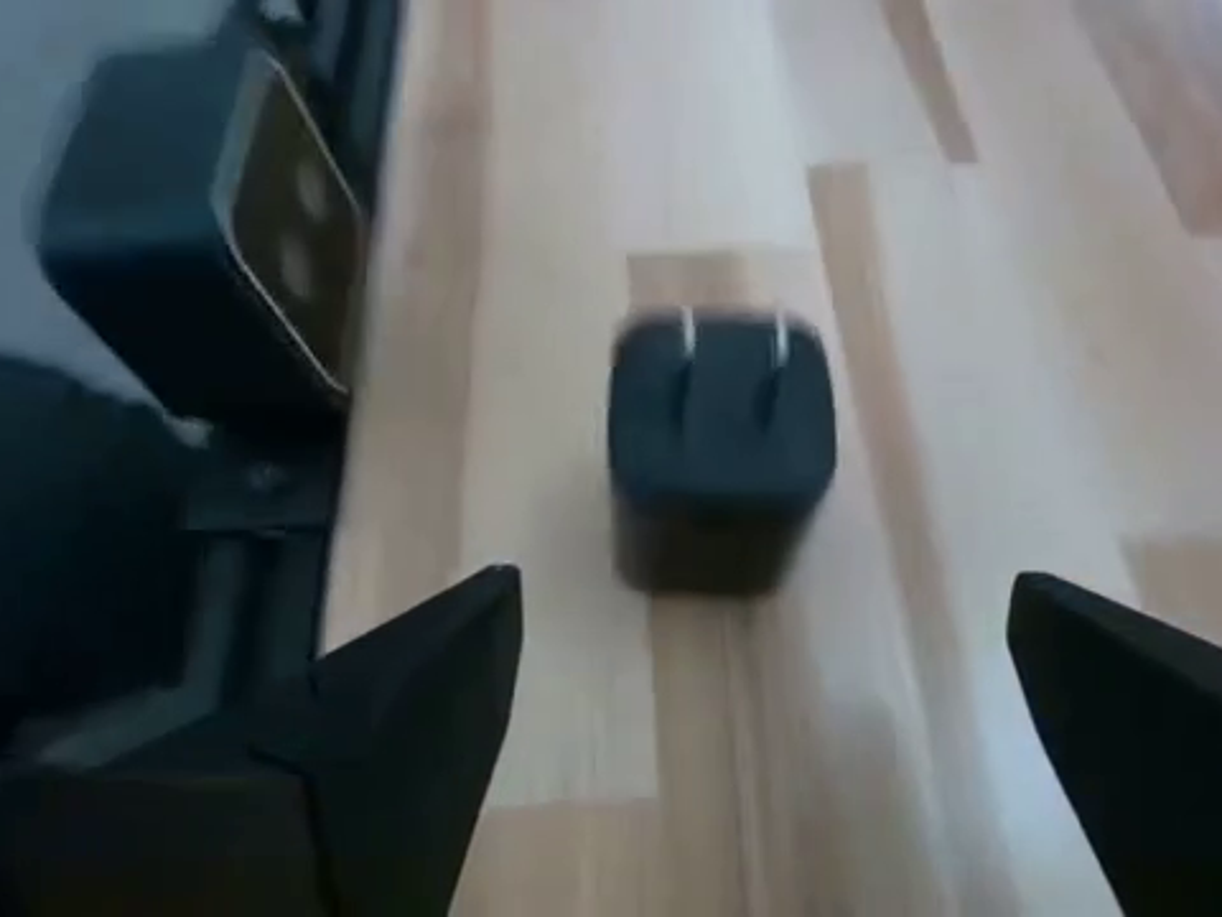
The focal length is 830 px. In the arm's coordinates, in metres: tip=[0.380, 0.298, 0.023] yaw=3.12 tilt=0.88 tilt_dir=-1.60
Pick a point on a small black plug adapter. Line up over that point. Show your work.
Small black plug adapter: pixel (719, 444)
Spot straight below the gripper: (756, 674)
Error right in the picture ≈ -0.007 m
Error up in the picture ≈ 0.021 m
Picture right, in the arm's axes = (cos(yaw), sin(yaw)) = (cos(3.12), sin(3.12)) = (-1.000, 0.022)
Picture up, in the arm's axes = (-sin(yaw), cos(yaw)) = (-0.022, -1.000)
Move = error right · picture right + error up · picture up = -0.007 · (-1.000, 0.022) + 0.021 · (-0.022, -1.000) = (0.007, -0.021) m
Target = tip + move = (0.380, 0.298) + (0.007, -0.021) = (0.387, 0.277) m
Length of the move = √(0.007² + (-0.021)²) = 0.022 m
Already lined up (within 0.02 m)? 0.022 ≥ 0.02, so no
